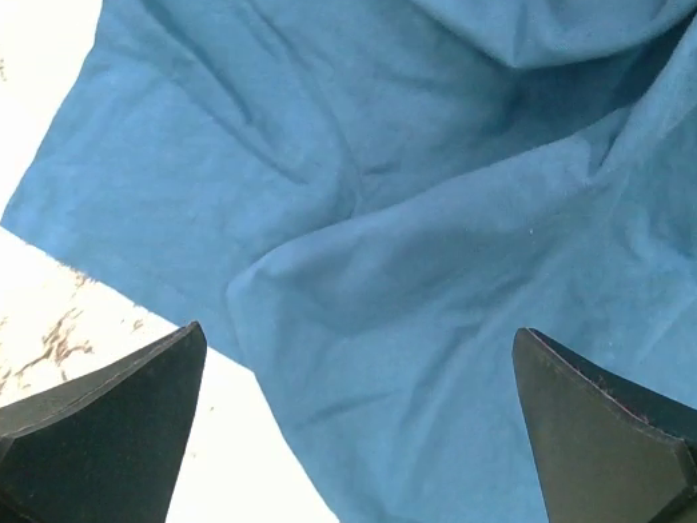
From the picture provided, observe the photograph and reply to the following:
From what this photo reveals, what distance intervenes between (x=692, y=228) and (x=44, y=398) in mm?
283

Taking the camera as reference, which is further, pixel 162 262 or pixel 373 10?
pixel 162 262

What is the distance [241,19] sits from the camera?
26.4 centimetres

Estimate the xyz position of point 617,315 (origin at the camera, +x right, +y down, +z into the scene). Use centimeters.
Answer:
(14.0, 2.8, 26.3)

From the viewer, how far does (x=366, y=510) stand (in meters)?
0.284

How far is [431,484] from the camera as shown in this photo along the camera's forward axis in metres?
0.281

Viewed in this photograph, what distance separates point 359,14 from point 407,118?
56 millimetres

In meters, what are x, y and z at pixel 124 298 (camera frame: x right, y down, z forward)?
(-0.120, 0.020, 0.289)

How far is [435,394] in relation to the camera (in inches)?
10.85

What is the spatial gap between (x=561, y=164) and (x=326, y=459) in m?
0.199

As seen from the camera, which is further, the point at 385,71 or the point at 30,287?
the point at 30,287

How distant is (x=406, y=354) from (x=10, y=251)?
221mm

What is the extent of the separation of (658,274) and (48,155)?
0.322m

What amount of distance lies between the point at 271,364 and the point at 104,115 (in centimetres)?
15.4

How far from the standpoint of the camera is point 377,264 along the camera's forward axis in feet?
0.877

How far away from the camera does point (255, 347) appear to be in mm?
281

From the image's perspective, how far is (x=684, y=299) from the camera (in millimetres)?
259

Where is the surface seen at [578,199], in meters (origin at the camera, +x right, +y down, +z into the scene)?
(0.117, -0.031, 0.258)

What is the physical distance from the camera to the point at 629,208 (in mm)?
257

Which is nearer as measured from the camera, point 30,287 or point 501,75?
point 501,75

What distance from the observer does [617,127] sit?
9.86 inches
